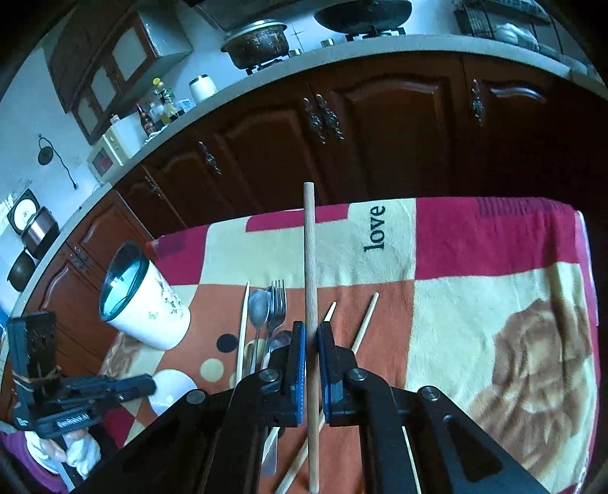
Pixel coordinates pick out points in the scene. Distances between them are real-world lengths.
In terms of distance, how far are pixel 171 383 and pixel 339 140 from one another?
25.50 inches

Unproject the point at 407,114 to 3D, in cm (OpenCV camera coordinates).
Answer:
(25.5, -39.1, 45.5)

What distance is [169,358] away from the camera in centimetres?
30.0

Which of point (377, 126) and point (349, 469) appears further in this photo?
point (377, 126)

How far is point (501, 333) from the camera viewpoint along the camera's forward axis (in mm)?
166

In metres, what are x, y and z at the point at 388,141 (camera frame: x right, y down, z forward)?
(0.219, -0.343, 0.533)

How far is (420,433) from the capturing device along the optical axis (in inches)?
2.22

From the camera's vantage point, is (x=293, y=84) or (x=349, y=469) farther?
(x=293, y=84)

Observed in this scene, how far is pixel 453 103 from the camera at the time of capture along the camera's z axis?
1.253 feet

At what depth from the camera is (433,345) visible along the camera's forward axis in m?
0.19

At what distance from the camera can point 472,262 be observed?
21.1 centimetres

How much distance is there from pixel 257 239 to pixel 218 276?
0.10m

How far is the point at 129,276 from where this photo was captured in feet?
1.01

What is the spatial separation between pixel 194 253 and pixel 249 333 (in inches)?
8.47

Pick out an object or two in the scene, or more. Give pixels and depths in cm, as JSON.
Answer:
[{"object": "chopstick", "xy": [310, 258], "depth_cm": 13.1}]

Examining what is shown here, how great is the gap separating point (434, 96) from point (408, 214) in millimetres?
429

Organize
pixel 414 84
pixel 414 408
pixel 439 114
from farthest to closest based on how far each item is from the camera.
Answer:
pixel 439 114
pixel 414 84
pixel 414 408

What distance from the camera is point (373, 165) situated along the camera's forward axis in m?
0.60
